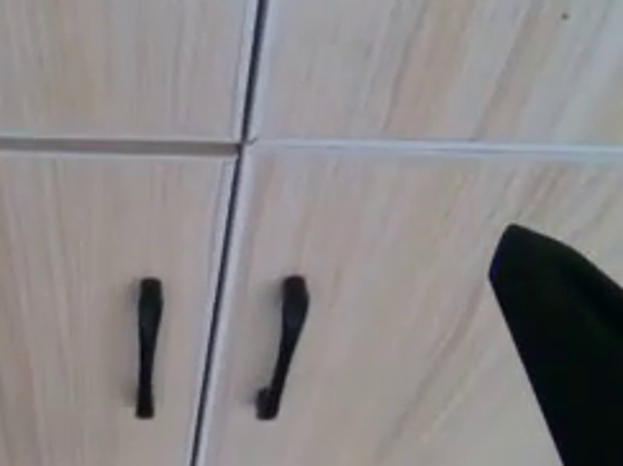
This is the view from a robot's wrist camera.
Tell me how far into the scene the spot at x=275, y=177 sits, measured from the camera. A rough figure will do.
42 centimeters.
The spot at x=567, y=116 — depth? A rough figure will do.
42 centimeters.
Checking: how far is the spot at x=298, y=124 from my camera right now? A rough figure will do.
39 centimeters.
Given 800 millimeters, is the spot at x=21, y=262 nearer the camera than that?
Yes.
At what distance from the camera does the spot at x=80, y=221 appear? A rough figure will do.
42 centimeters.
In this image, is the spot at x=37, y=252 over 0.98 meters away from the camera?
No.
